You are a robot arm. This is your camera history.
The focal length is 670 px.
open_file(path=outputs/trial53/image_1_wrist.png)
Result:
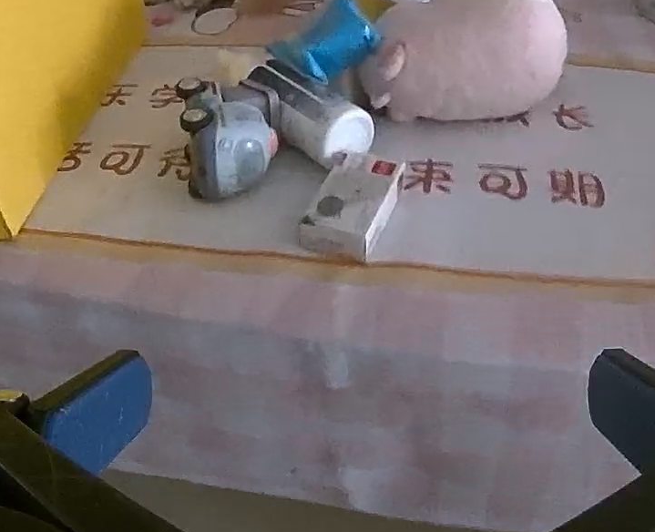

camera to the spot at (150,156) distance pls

approximately 13.7 in

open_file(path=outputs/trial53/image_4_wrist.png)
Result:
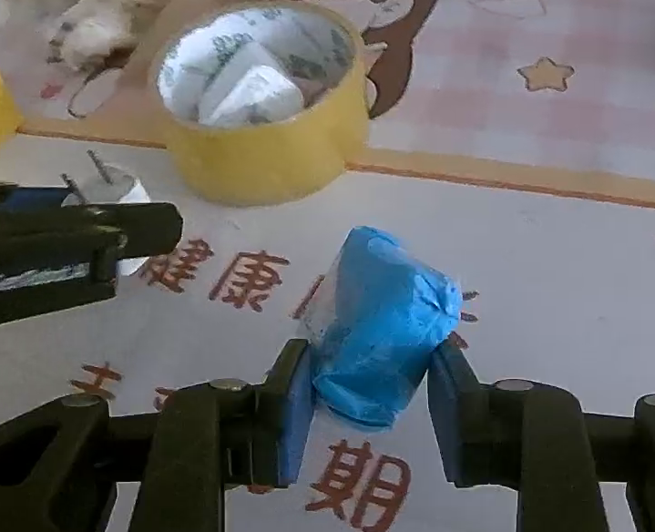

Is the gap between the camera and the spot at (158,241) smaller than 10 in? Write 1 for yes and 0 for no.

1

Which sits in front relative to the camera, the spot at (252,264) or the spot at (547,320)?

the spot at (547,320)

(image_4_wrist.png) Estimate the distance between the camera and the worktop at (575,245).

approximately 9.0 in

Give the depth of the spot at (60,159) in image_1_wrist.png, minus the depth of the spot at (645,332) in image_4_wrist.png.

5.7 in

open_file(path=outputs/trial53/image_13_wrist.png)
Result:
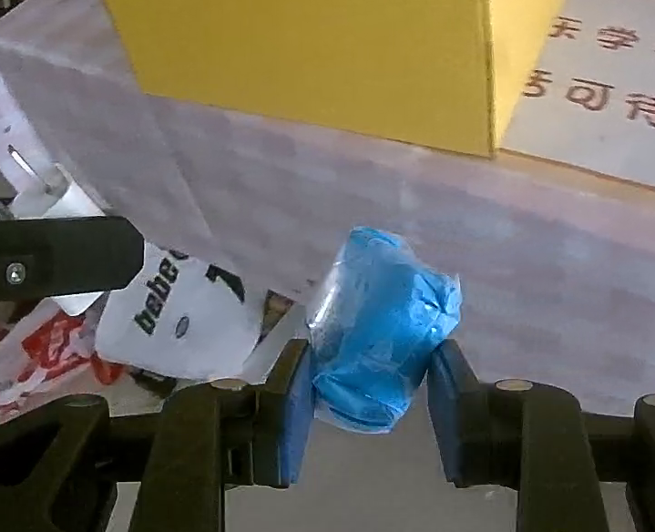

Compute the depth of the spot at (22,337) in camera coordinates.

approximately 46.7 in

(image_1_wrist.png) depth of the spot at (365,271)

approximately 11.0 in

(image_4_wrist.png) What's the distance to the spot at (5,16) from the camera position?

approximately 19.0 in

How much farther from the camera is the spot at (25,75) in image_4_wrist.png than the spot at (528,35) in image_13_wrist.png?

3.1 in

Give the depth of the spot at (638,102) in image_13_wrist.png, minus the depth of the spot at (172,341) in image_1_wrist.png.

2.0 in

